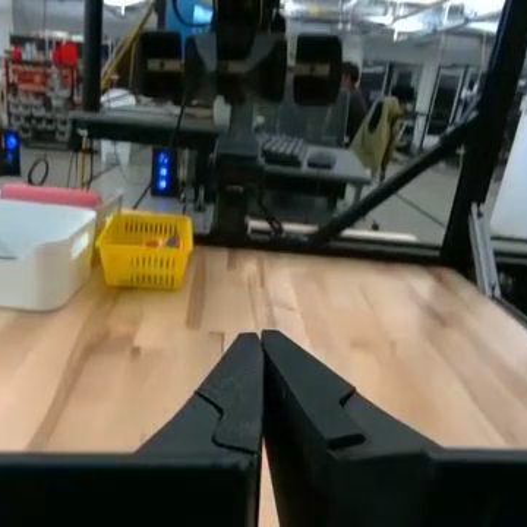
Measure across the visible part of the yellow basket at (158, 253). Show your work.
True size ~ 10.8 cm
Opposite edges: (98, 247), (190, 252)
Size in the image = sqrt((190 - 98)**2 + (252 - 247)**2) = 92 px
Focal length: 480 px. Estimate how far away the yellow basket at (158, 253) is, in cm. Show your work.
Distance from the camera = focal length * true size / size in the image = 480 * 10.8 / 92 = 56.3 cm
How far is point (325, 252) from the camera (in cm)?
75.3
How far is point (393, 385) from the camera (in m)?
0.428
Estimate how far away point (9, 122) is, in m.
4.369
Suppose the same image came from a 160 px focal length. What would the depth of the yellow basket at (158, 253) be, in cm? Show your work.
Distance from the camera = focal length * true size / size in the image = 160 * 10.8 / 92 = 18.8 cm
